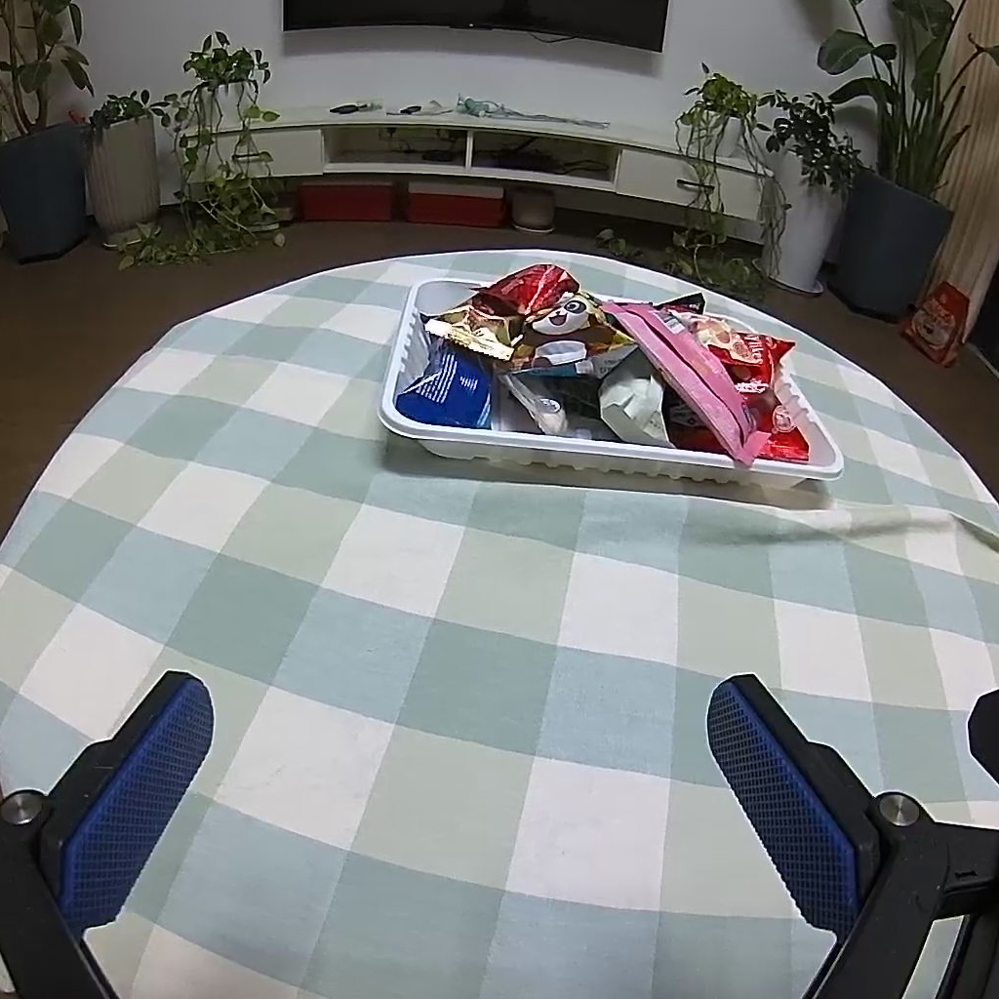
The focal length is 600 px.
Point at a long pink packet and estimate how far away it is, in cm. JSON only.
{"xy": [686, 365], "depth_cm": 30.9}
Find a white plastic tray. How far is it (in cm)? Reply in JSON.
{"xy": [507, 444], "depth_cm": 29.6}
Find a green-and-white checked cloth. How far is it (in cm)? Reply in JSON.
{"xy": [459, 858], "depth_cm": 17.9}
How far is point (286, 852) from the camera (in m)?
0.175
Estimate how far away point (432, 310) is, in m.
0.427
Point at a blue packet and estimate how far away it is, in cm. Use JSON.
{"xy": [454, 386], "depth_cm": 32.7}
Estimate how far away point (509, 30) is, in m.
1.618
